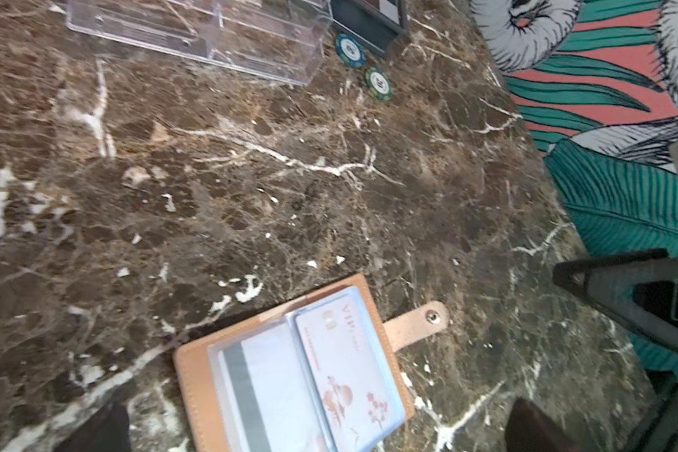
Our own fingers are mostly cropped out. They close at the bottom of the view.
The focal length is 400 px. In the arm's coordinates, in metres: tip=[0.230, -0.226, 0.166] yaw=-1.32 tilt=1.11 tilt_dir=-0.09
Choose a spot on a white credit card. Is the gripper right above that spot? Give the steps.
White credit card: pixel (350, 370)
Spot straight below the gripper: (140, 440)
Gap right in the picture ≈ 0.129 m
Gap up in the picture ≈ 0.038 m
Picture right, in the arm's axes = (cos(yaw), sin(yaw)) = (cos(-1.32), sin(-1.32)) = (0.248, -0.969)
Picture up, in the arm's axes = (-sin(yaw), cos(yaw)) = (0.969, 0.248)
Move = gap right * picture right + gap up * picture up = 0.129 * (0.248, -0.969) + 0.038 * (0.969, 0.248) = (0.069, -0.116) m
Target = tip + move = (0.230, -0.226) + (0.069, -0.116) = (0.299, -0.342) m
Distance to move = sqrt(0.069^2 + (-0.116)^2) = 0.135 m
Lined up (within 0.02 m)? 0.135 >= 0.02, so no
